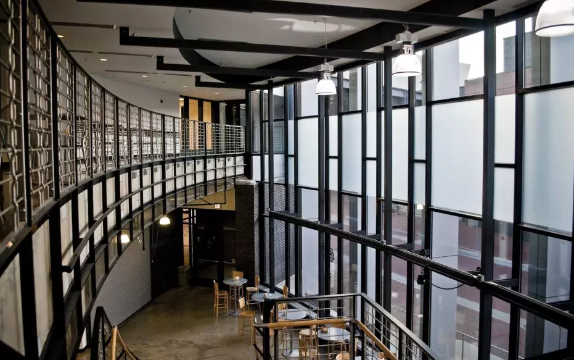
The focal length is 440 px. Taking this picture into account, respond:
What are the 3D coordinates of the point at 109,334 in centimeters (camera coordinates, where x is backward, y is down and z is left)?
(-386, 137, 157)

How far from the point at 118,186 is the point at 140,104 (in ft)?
24.3

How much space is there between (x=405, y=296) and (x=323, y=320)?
3458 mm

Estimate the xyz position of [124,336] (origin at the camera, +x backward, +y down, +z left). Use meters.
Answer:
(-9.48, 3.40, 3.53)

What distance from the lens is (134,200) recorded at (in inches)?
231

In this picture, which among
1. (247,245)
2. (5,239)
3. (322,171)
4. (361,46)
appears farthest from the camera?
(247,245)

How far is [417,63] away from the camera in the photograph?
4.03 metres

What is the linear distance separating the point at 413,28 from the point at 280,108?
17.3 ft

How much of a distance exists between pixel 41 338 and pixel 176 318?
8.96m

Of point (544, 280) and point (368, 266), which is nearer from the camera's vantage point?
point (544, 280)

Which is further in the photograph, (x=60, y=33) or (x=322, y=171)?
(x=322, y=171)

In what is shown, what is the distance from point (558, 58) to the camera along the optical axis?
461 cm

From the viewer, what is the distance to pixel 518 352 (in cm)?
526

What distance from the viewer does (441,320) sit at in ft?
21.4

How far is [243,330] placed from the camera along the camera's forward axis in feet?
32.0

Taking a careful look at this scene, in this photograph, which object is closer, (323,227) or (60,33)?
(60,33)

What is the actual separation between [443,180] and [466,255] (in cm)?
110

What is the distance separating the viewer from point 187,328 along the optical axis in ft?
32.6

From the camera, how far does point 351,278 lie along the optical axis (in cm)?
858

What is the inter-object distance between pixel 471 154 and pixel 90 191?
473cm

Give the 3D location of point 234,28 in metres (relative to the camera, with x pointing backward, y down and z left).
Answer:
(-7.15, -2.49, 0.86)

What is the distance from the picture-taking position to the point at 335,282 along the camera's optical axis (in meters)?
9.09

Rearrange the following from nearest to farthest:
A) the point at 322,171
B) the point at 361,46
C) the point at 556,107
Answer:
the point at 556,107
the point at 361,46
the point at 322,171
